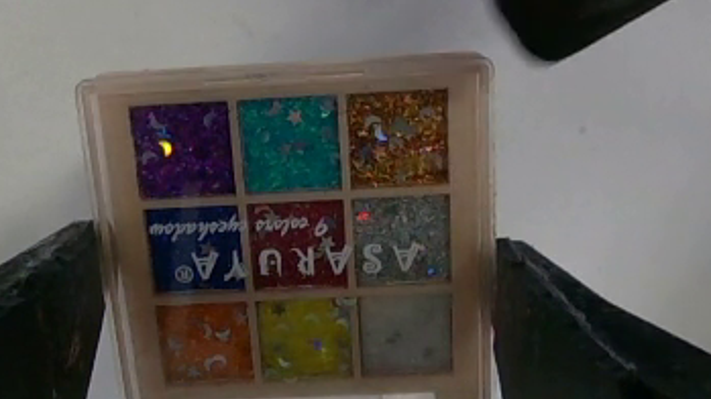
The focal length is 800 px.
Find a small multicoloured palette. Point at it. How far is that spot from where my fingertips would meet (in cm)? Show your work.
Where the fingertips would meet: pixel (297, 255), depth ≈ 14.9 cm
Small multicoloured palette: pixel (296, 214), depth ≈ 14.3 cm
Ahead = object depth − fingertip depth = 14.3 − 14.9 = -0.6 cm
Right of the fingertips ≈ 0.0 cm
Down from the fingertips ≈ -0.8 cm
Total distance = √(ahead² + right² + down²) = √((-0.6)² + 0.0² + (-0.8)²) = 1.0 cm
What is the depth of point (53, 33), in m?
0.25
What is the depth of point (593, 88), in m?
0.35
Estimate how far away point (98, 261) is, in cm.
14.4
